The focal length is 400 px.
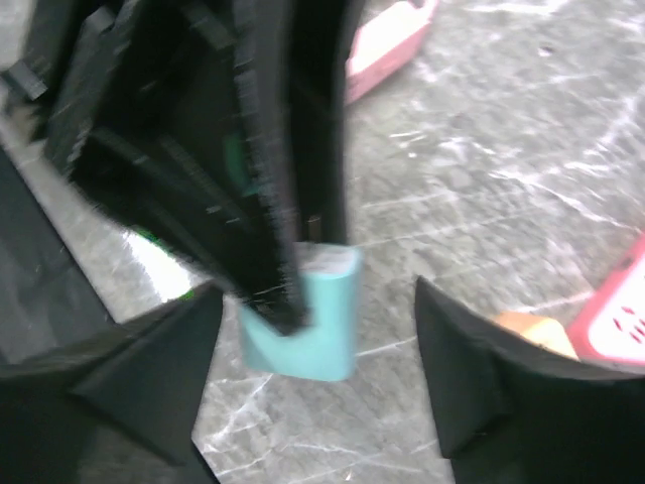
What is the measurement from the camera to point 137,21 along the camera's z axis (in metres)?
0.080

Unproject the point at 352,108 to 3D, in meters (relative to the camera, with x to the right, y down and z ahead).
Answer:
(0.018, -0.106, 0.321)

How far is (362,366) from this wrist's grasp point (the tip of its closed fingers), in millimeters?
164

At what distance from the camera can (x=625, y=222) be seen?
1.086 feet

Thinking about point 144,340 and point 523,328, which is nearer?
point 144,340

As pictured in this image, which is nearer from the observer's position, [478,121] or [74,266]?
[74,266]

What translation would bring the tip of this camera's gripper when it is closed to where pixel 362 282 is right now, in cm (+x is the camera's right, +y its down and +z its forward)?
(3.0, 1.4, 15.2)

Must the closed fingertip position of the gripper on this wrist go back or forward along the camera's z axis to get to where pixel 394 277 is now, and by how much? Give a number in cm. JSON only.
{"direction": "forward", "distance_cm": 15.5}

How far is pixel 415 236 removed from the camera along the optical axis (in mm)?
311

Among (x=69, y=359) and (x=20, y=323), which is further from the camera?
(x=20, y=323)

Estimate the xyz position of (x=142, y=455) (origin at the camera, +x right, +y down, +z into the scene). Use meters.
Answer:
(-0.042, 0.048, 0.088)

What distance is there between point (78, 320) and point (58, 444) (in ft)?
0.815

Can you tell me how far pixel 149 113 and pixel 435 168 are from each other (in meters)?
0.254

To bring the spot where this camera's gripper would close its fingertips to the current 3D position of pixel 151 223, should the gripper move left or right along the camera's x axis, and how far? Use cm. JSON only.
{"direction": "left", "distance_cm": 4.8}

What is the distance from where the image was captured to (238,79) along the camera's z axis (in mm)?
85

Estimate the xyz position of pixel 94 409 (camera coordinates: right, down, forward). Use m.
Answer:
(-0.042, 0.031, 0.071)

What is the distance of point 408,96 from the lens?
0.327 meters

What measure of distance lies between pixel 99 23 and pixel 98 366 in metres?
0.071

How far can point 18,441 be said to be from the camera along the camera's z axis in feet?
0.190

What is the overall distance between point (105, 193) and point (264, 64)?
6.2cm

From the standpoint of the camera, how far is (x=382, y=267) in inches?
11.98

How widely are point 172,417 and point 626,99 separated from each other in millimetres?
427

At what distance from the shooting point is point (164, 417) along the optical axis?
99 mm

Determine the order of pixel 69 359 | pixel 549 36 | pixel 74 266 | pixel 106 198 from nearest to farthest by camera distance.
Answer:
pixel 69 359 < pixel 106 198 < pixel 74 266 < pixel 549 36

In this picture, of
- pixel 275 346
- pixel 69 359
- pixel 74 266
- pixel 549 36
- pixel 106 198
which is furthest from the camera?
pixel 549 36

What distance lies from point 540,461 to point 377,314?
0.780 feet

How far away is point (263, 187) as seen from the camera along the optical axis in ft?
0.330
